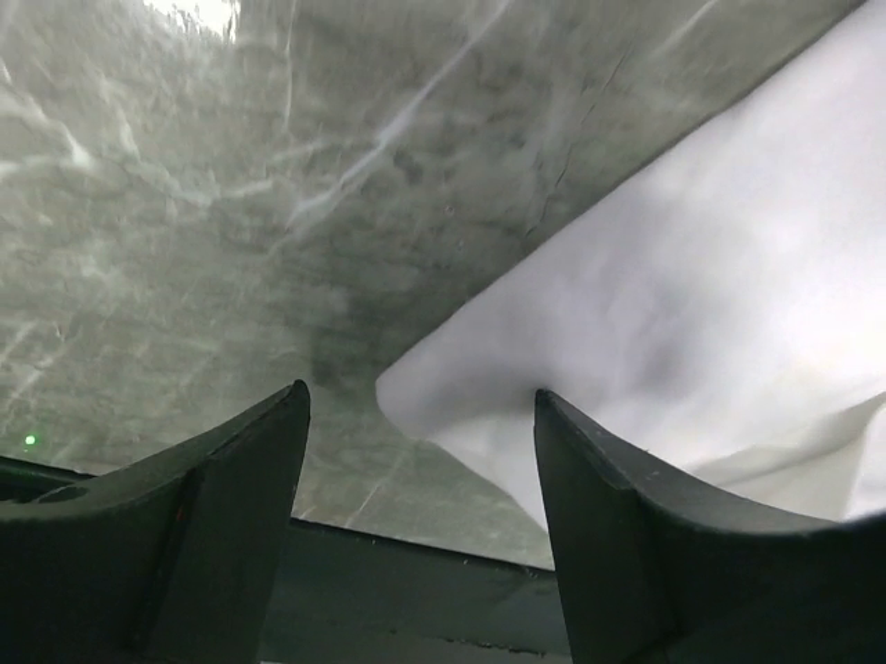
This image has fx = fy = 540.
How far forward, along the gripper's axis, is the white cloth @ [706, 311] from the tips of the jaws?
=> 17 mm
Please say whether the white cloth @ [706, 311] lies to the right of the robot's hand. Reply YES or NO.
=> YES
